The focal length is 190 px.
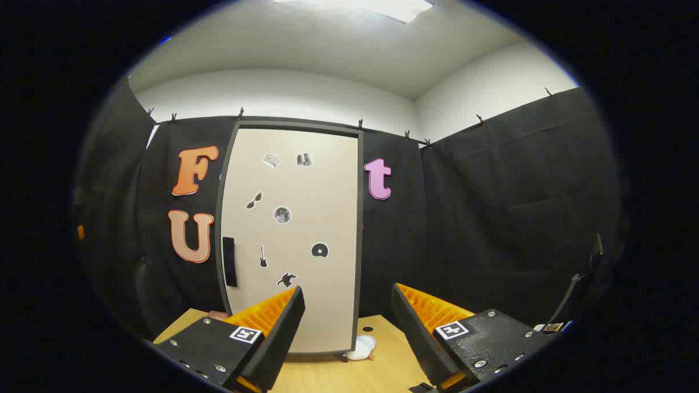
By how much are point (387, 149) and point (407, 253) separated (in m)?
0.833

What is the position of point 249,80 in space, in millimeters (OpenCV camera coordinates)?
(-1105, -1508, 1460)

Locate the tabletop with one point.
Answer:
(331, 384)

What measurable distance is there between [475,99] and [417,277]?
80.39 inches

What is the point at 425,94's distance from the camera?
2.169 m

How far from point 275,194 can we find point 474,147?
111.7cm

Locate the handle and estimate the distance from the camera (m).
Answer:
(229, 262), 0.369 m

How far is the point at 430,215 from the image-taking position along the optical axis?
1.201m

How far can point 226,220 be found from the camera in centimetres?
41.2

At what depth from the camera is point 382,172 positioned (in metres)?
1.215

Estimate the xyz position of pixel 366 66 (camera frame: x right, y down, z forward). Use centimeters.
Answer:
(23.8, -197.7, 187.7)

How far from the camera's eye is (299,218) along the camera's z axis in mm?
475

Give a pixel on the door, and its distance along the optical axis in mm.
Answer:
(294,234), 463 mm

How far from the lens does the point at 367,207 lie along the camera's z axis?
112.2cm

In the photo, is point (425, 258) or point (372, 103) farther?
point (372, 103)

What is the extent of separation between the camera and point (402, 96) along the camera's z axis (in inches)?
95.03

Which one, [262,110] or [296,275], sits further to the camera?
[262,110]

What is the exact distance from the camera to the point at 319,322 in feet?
1.382

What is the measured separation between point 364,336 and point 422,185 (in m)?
1.157
